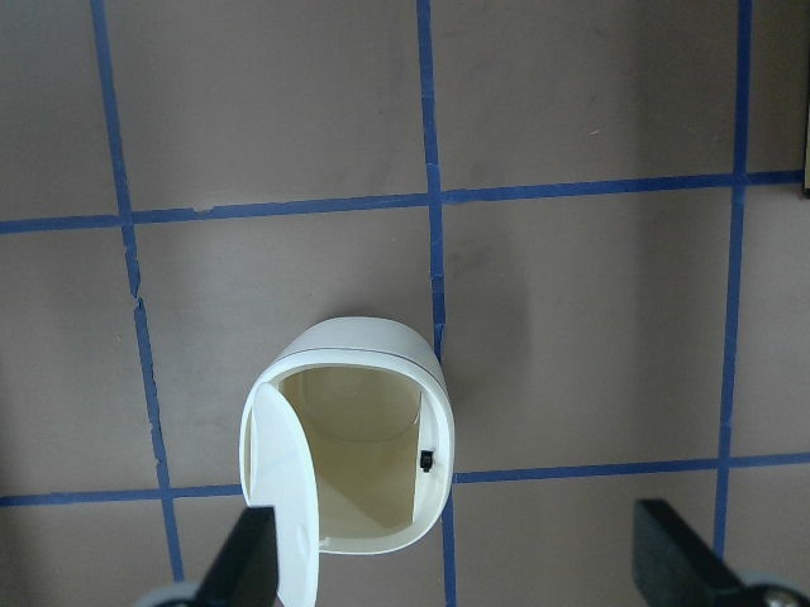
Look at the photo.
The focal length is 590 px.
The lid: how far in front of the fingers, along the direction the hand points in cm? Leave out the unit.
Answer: 15.3
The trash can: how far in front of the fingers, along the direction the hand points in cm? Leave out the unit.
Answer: 32.2
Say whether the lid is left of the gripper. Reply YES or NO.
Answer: YES
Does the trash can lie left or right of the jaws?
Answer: left
